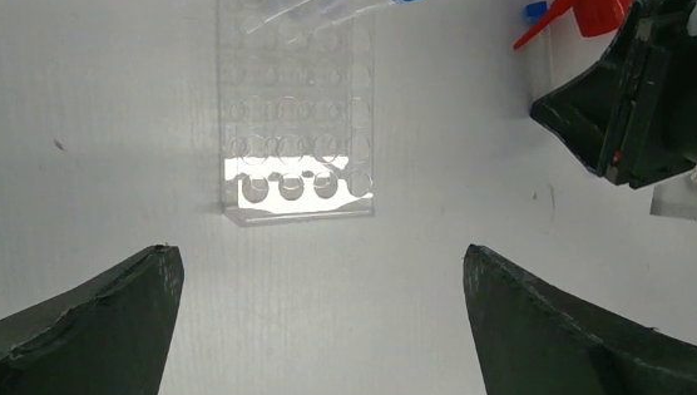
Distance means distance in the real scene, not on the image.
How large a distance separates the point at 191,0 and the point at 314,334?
0.201 meters

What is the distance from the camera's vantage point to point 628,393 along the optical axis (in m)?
0.069

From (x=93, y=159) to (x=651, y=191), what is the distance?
1.344 ft

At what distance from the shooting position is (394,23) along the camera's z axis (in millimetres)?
325

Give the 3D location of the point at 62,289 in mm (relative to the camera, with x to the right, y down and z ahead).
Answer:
(-143, 46, 266)

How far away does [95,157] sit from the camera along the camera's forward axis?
0.265m

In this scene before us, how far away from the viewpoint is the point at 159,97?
0.274m

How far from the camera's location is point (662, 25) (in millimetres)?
255

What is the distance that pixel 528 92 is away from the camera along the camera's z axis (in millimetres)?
376

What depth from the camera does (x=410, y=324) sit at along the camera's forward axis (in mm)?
359

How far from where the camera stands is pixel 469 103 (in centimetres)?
35.6

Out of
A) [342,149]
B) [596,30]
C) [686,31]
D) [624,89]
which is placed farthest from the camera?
[596,30]

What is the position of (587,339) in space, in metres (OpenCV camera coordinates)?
(0.036, 0.022, 0.085)

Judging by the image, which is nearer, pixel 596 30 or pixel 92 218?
pixel 92 218

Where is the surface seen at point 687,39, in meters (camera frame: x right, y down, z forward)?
(0.158, -0.074, 0.257)

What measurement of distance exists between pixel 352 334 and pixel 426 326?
55 millimetres

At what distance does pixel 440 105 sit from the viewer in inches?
13.66

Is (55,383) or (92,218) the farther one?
(92,218)

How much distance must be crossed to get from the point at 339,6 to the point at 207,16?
7.6cm

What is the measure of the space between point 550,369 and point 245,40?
243 mm

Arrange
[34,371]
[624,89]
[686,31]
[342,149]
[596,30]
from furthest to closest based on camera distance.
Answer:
[596,30] → [342,149] → [624,89] → [686,31] → [34,371]

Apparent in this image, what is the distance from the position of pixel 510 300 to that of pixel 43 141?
0.765ft

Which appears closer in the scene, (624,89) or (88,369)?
(88,369)
